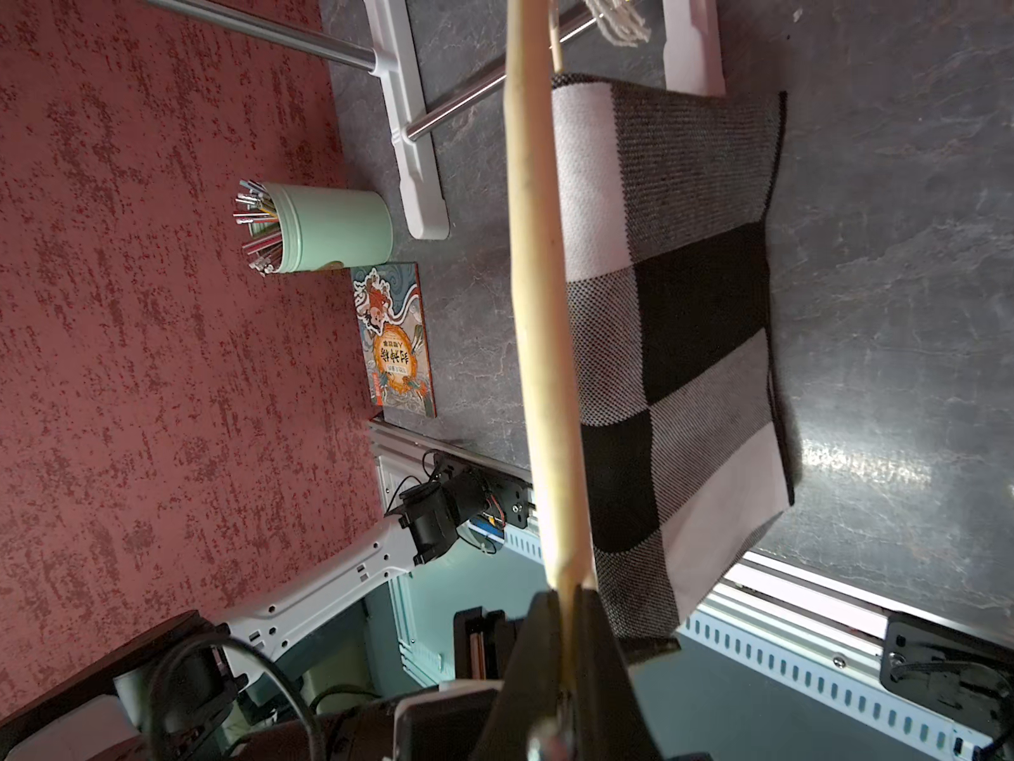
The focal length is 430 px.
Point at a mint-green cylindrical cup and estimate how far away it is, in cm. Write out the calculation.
Pixel: (334, 223)
Edge pixels: (280, 227), (390, 218)
Apparent span = √((390 - 280)² + (227 - 218)²) = 110 px
True span ≈ 14.9 cm
Depth = focal length × true span / apparent span = 430 × 14.9 / 110 = 58.2 cm
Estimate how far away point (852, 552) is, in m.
0.37
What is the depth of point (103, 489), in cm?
55.8
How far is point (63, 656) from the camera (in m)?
0.55
